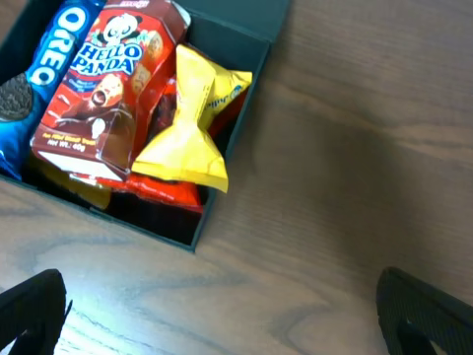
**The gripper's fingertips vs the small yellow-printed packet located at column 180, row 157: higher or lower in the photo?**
lower

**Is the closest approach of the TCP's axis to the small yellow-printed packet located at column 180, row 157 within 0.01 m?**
no

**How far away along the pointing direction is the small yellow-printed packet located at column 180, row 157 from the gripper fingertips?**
0.124 m

